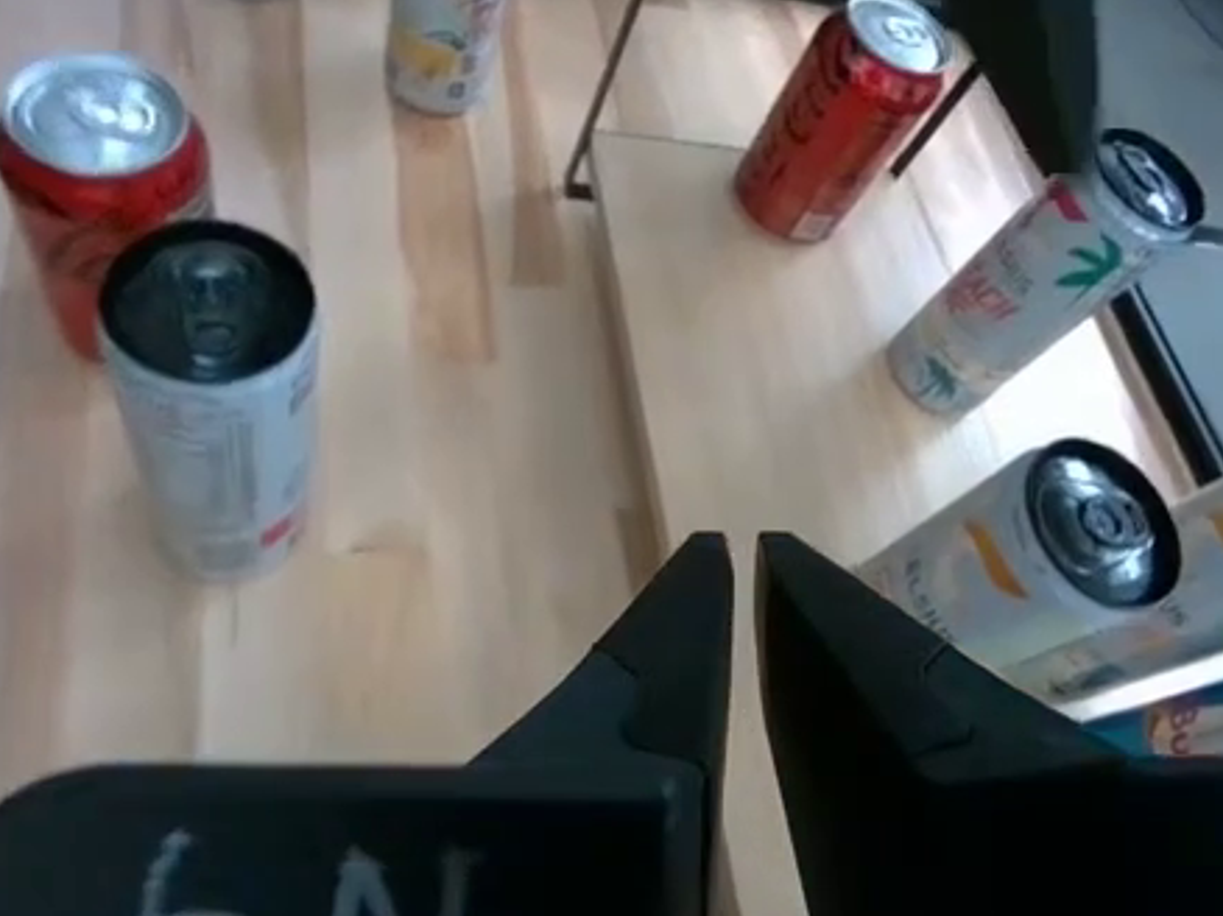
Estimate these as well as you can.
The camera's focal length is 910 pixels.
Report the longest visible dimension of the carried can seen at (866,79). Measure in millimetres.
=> It measures roughly 128 mm.
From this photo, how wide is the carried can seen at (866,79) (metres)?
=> Somewhere near 0.060 m.
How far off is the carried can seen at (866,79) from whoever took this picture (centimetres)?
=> 40.5 cm from the camera.
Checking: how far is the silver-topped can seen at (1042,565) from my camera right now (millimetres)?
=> 255 mm.
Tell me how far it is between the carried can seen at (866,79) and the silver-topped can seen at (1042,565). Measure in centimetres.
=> I get 24.5 cm.
